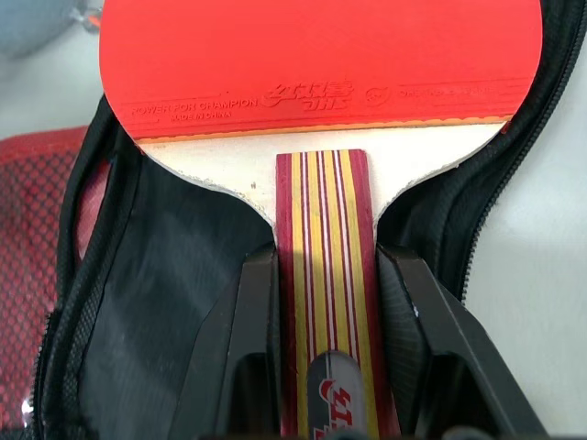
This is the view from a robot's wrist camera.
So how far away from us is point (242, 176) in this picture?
roughly 10.5 cm
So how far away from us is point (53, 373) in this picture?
roughly 12.9 cm
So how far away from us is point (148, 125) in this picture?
roughly 11.2 cm
